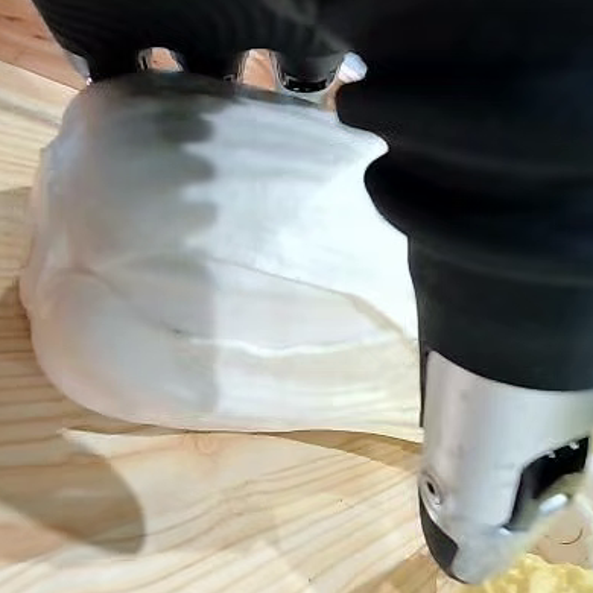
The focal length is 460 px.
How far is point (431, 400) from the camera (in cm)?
9.0
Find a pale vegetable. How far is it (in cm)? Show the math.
Position in the image: (215, 280)
Endpoints: (216, 428), (233, 87)
Span in pixels = sqrt((233 - 216)**2 + (428 - 87)**2) = 341 px
Real span ~ 9.5 cm
Distance from the camera = focal length * real span / span in pixels = 460 * 9.5 / 341 = 12.8 cm
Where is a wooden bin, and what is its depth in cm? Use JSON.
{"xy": [69, 531], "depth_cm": 15.1}
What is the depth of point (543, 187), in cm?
5.4
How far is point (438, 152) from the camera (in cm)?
5.8
